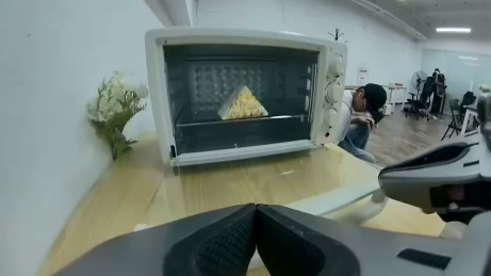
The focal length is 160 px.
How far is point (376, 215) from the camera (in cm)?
19.4
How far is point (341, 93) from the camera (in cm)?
34.5
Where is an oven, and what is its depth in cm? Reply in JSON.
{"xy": [238, 136], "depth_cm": 37.4}
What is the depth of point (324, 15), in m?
2.91
